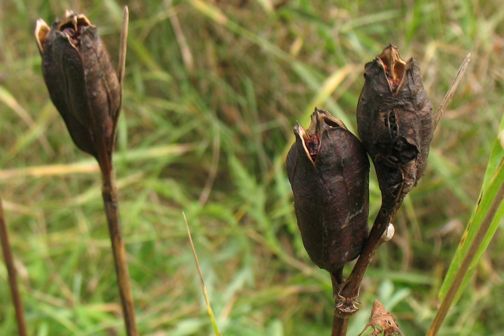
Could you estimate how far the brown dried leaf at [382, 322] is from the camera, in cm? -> The brown dried leaf at [382, 322] sits about 19.4 centimeters away.
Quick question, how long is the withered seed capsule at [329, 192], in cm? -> I'd say 4.1 centimeters.
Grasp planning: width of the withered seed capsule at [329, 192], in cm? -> Maybe 1.8 centimeters.
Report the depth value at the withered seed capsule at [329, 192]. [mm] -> Close to 179 millimeters.
